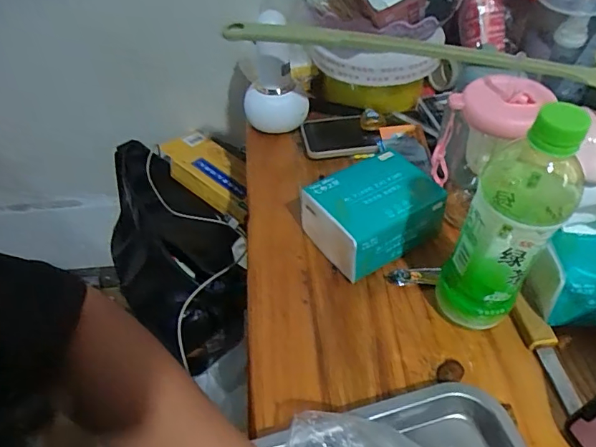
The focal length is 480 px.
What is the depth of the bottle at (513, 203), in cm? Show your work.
Edges: (582, 108), (445, 317)
Actual span ≈ 19.6 cm
Apparent span = √((582 − 445)² + (317 − 108)²) = 250 px
Distance from the camera = focal length × actual span / apparent span = 480 × 19.6 / 250 = 37.6 cm
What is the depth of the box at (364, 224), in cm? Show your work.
Edges: (314, 244), (432, 178)
Actual span ≈ 14.1 cm
Apparent span = √((432 − 314)² + (244 − 178)²) = 135 px
Distance from the camera = focal length × actual span / apparent span = 480 × 14.1 / 135 = 50.1 cm
